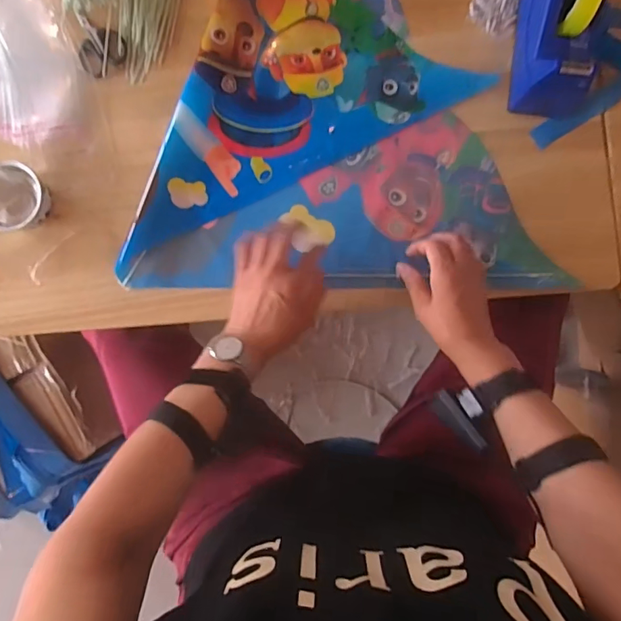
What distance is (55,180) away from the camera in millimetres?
607

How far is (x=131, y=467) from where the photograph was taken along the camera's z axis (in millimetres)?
395

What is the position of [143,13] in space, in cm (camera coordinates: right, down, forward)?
(-21.4, -38.2, 59.3)

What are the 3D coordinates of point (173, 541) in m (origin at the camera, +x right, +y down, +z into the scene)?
(-0.162, 0.272, 0.578)

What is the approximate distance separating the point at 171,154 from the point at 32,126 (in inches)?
7.64

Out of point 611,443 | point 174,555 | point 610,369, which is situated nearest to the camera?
point 174,555

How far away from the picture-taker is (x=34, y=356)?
0.81 m

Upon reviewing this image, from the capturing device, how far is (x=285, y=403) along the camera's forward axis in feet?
3.67

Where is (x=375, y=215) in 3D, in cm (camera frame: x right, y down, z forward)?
(8.1, -12.0, 59.2)

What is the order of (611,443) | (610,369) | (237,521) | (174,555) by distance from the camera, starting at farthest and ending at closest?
(610,369), (611,443), (174,555), (237,521)

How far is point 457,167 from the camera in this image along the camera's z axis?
1.926 feet

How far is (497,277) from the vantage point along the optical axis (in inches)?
22.60

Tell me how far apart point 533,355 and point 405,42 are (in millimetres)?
427

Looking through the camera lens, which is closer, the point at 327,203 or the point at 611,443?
the point at 327,203

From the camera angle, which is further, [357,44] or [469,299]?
[357,44]

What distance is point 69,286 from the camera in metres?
0.60

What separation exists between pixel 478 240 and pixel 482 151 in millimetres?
114

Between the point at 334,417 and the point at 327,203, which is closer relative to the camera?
the point at 327,203

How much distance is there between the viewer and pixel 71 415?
2.654 ft

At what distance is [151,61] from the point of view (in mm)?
604

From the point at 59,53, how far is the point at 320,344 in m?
0.76

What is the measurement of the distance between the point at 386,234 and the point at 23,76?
0.51m

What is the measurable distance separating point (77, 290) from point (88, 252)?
5.1 centimetres
